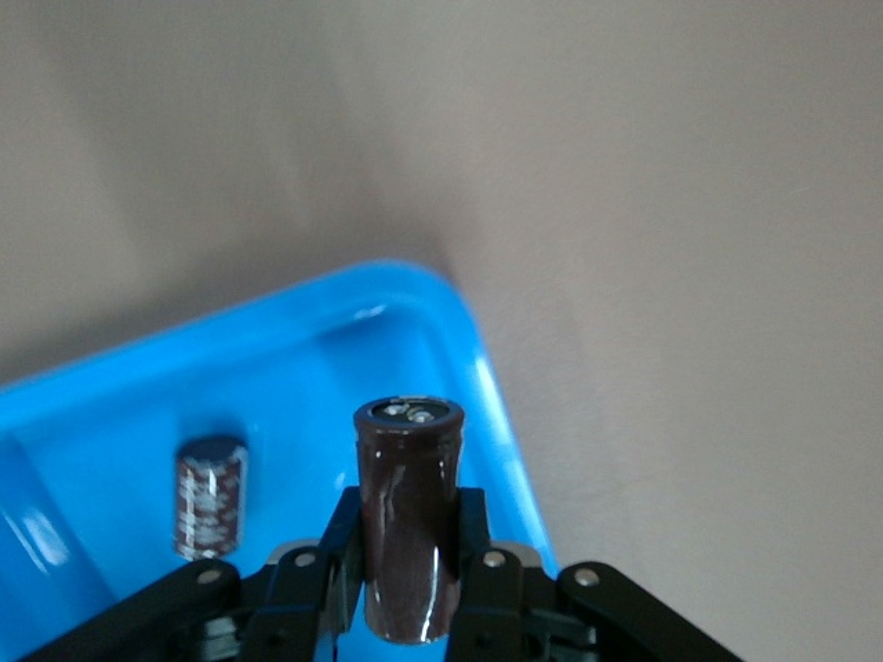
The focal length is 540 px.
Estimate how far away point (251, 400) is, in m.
0.234
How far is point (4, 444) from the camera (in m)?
0.235
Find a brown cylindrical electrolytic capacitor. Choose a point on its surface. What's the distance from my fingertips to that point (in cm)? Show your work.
Where the fingertips would meet: at (412, 539), depth ≈ 16.4 cm
Brown cylindrical electrolytic capacitor: at (409, 444), depth ≈ 13.1 cm
Ahead = object depth - fingertip depth = 13.1 - 16.4 = -3.3 cm
Right of the fingertips ≈ 0.1 cm
Down from the fingertips ≈ -3.6 cm
Distance = sqrt(ahead^2 + right^2 + down^2) = sqrt((-3.3)^2 + 0.1^2 + (-3.6)^2) = 4.9 cm
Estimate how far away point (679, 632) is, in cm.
9.3
